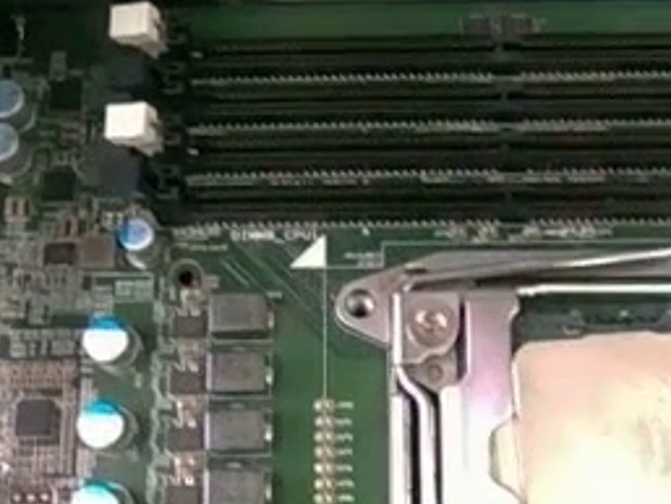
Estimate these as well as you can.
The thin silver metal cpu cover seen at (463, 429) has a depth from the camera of 176 millimeters.
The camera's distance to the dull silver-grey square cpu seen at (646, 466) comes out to 171 millimeters.
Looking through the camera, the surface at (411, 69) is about 200 millimeters away.
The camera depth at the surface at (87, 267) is 192 millimeters.
